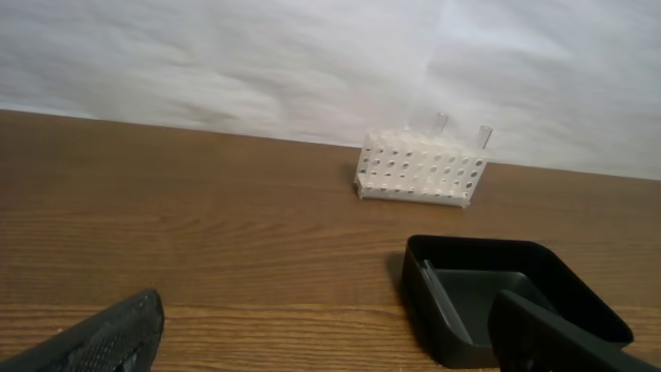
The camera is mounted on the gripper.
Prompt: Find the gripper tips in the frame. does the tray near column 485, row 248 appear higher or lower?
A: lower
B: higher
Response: B: higher

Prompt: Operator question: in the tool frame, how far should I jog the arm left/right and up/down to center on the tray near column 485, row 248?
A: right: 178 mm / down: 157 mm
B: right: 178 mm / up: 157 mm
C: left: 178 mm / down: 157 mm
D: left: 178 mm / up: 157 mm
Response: A: right: 178 mm / down: 157 mm

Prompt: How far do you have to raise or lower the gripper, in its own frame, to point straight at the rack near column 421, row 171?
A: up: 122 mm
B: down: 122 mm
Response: B: down: 122 mm

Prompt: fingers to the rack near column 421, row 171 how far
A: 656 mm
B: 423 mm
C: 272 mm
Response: B: 423 mm

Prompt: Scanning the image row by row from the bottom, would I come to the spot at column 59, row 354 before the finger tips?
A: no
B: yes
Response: B: yes

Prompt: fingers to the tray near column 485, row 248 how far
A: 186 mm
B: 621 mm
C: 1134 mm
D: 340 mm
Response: D: 340 mm

